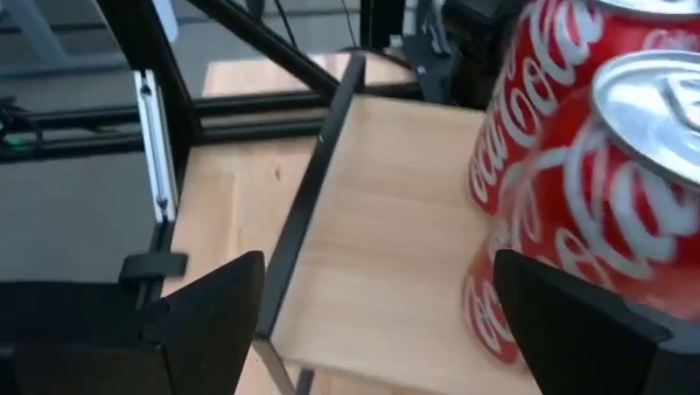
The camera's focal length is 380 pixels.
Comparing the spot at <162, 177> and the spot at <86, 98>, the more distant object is the spot at <86, 98>.
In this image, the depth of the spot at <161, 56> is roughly 0.368 meters.
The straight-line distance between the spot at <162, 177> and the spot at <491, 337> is 0.353 meters.
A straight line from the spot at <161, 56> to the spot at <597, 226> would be 0.394 meters long.
